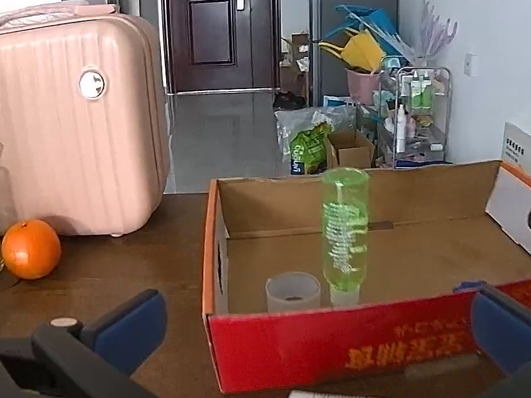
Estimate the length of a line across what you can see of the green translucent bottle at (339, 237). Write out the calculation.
Physical span ≈ 3.2 cm
Endpoints: (322, 237), (367, 237)
Span in the image = 367 − 322 = 45 px
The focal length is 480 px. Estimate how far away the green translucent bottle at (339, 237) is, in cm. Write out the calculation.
Distance = focal length × physical span / span in the image = 480 × 3.2 / 45 = 34.1 cm
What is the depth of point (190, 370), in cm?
32.4
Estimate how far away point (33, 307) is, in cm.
37.8
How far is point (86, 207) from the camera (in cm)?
47.2
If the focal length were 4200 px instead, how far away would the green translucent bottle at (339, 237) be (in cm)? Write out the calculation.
Distance = focal length × physical span / span in the image = 4200 × 3.2 / 45 = 298.7 cm
